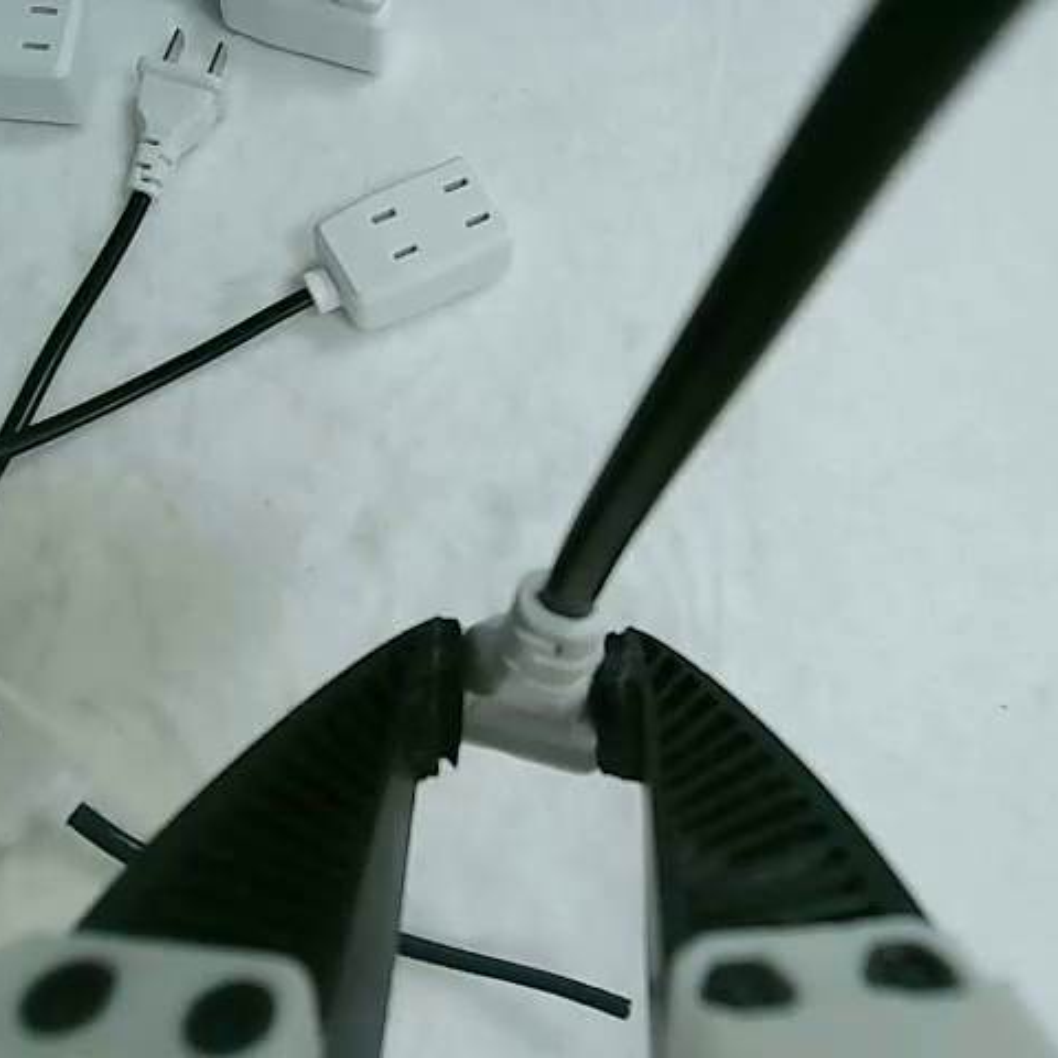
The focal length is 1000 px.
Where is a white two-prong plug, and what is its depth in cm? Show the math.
Location: (534, 688)
Edges: (468, 664), (593, 673)
Span in pixels = sqrt((593 - 468)^2 + (673 - 664)^2) = 125 px
Actual span: about 1.6 cm
Depth = focal length * actual span / span in pixels = 1000 * 1.6 / 125 = 12.8 cm
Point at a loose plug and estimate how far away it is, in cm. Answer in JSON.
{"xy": [177, 100], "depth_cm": 27.2}
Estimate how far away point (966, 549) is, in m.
0.278
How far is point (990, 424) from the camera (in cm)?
29.2
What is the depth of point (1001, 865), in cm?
25.2
